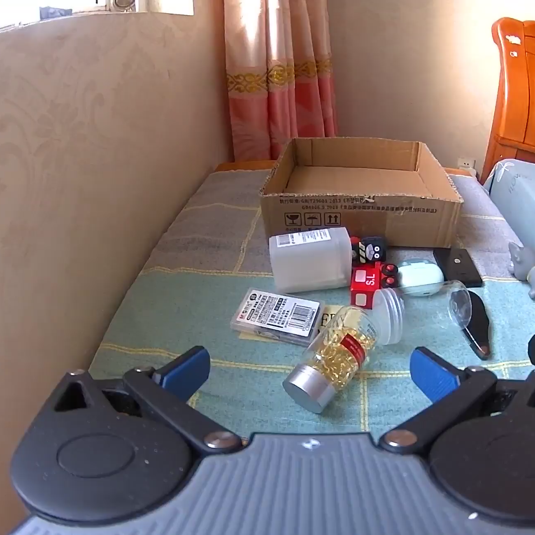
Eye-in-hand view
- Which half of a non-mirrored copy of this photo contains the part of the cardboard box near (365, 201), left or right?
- right
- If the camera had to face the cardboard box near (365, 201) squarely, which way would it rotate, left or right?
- right
